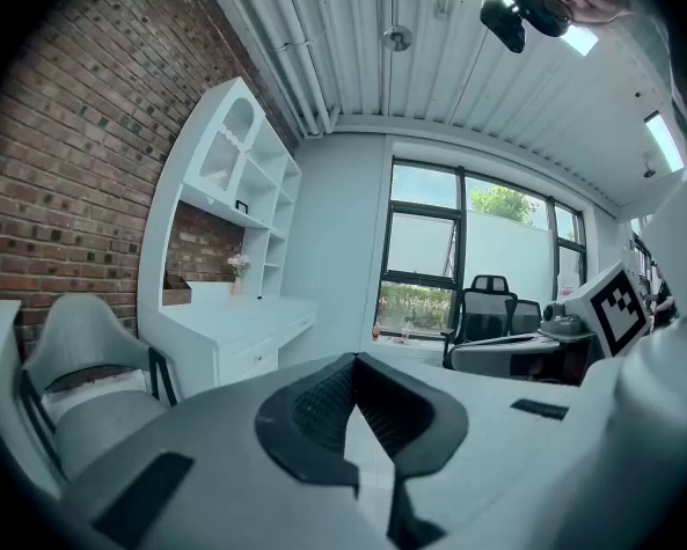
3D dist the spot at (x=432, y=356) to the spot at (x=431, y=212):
162 cm
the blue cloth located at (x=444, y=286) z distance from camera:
not visible
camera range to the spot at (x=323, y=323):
173 cm
